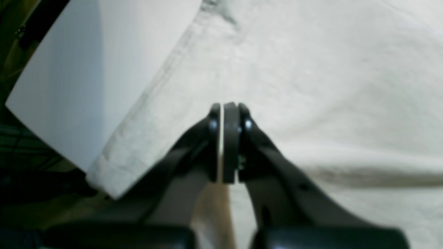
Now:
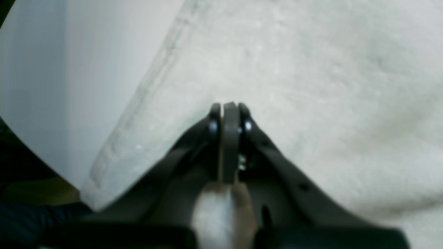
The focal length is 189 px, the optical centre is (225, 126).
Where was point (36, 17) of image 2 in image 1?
[78, 60]
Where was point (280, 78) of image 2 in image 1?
[257, 106]
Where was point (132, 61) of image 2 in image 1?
[153, 94]
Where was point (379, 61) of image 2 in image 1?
[320, 95]
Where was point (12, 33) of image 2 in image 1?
[58, 71]
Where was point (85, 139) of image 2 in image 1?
[116, 151]
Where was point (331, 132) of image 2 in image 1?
[291, 142]
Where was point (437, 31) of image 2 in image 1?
[356, 76]
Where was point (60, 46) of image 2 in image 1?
[98, 82]
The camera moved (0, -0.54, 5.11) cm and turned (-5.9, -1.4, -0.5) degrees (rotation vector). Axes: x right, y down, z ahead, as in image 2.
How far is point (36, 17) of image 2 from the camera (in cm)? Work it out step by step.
Same point in image 1: (78, 60)
Lens distortion: too large to triangulate
Estimated depth: about 15.6 cm
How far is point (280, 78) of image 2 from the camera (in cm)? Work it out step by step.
Same point in image 1: (257, 106)
Lens distortion: small
With the camera's turn undone = (257, 106) rotated by (5.9, 1.4, 0.5) degrees = (263, 86)
Shift in x = 263 - 280 = -17 px
Pixels from centre = 263 - 225 = 38 px
Depth = (focal length * move right - pixels from centre * move ahead) / shift = (189 * 0 - 38 * 5.11) / (-17) = (0 - 194.18) / (-17) = -194.18 / (-17) = 11.4 cm
